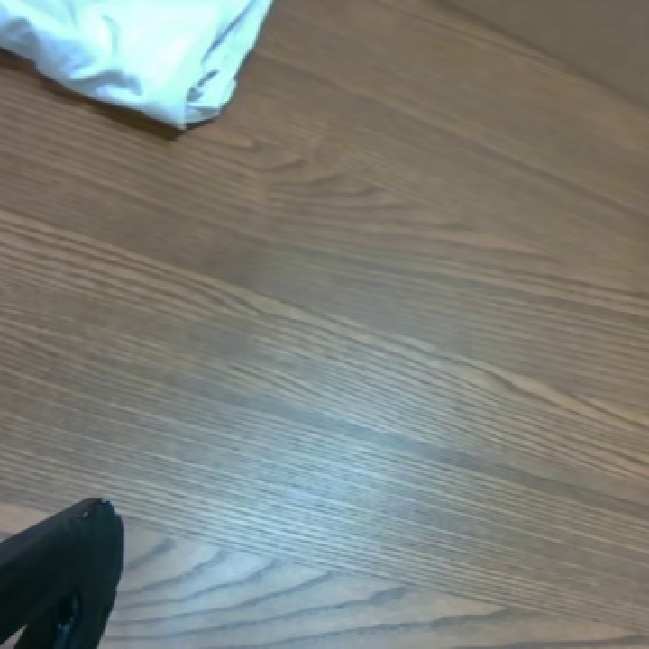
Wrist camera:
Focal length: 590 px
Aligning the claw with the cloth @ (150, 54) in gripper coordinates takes 16.6 centimeters left and 6.4 centimeters up.
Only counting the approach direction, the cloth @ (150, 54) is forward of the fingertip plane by 35.1 centimeters.
